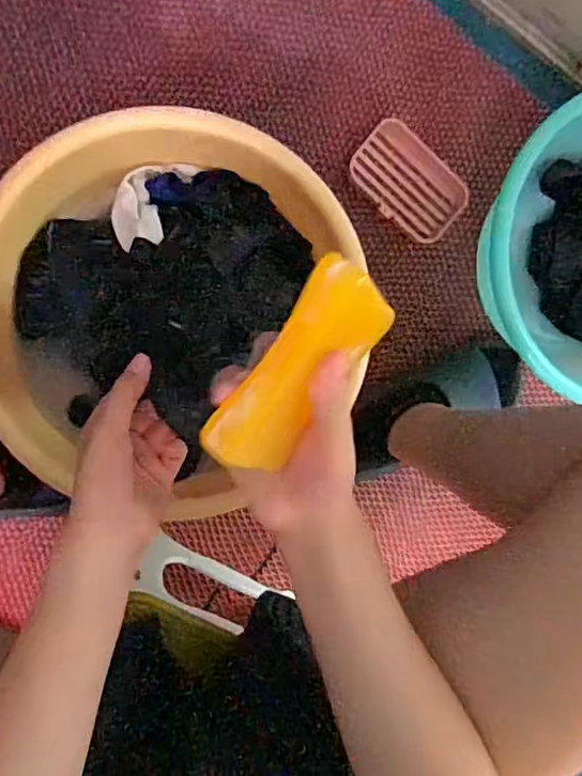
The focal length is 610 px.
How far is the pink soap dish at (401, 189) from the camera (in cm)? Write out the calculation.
Edge pixels: (364, 139), (452, 225)
Actual size ≈ 14.2 cm
Size in the image = √((452 - 364)² + (225 - 139)²) = 123 px
Distance from the camera = focal length · actual size / size in the image = 610 · 14.2 / 123 = 70.4 cm
